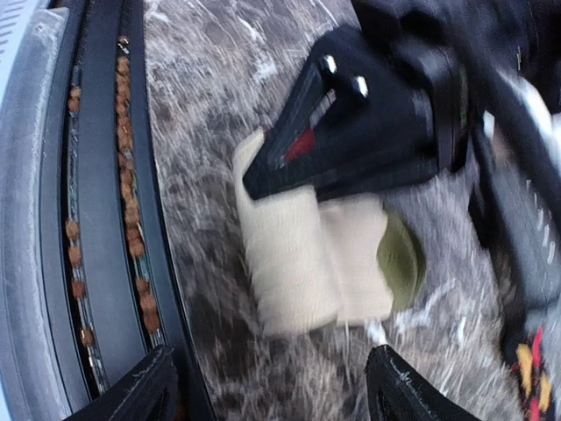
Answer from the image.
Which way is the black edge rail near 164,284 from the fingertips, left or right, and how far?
4.7 cm left
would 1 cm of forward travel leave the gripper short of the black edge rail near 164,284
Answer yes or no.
yes
